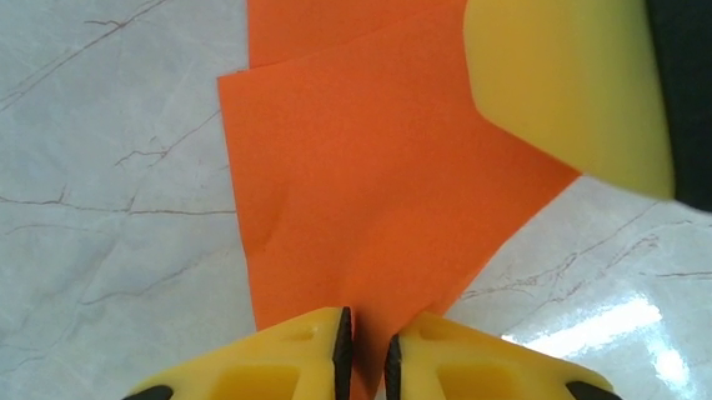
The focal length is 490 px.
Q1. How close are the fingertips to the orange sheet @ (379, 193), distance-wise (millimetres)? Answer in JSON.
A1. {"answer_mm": 27}

